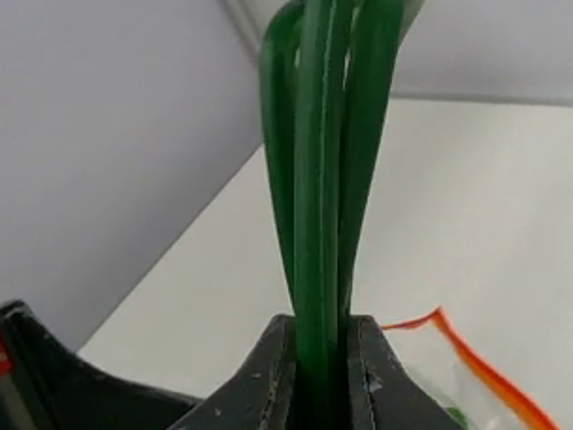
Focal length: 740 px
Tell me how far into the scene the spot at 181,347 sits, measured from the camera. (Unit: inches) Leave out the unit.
28.5
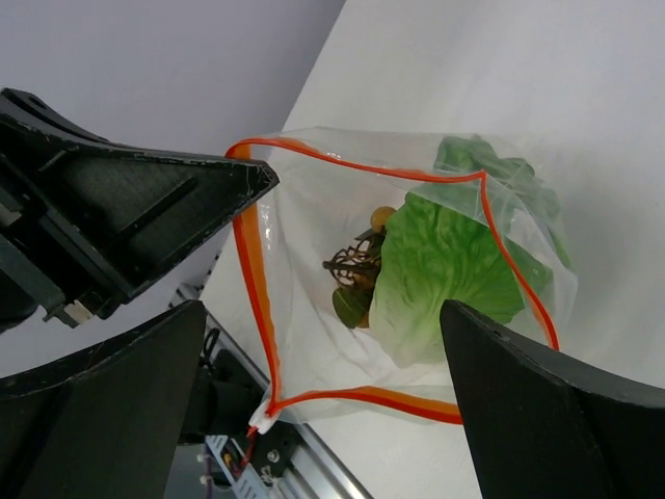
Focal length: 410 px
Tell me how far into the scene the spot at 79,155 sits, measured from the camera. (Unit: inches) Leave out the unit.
6.5
